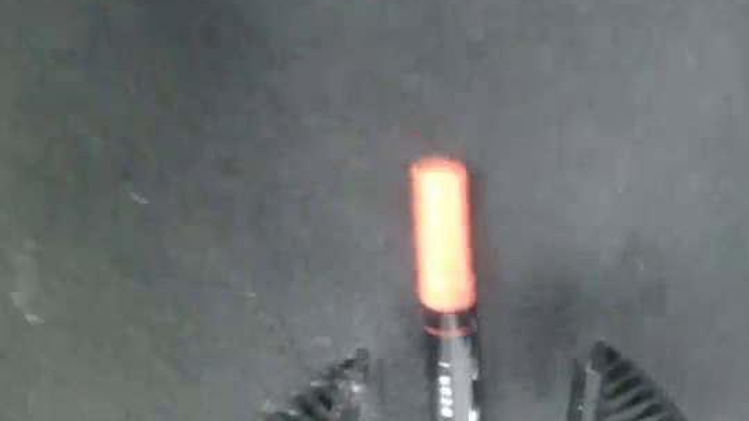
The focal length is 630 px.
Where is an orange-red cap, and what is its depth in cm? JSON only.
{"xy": [448, 259], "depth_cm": 11.8}
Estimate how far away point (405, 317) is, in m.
0.134
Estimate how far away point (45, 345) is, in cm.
14.0
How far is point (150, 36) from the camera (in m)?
0.112
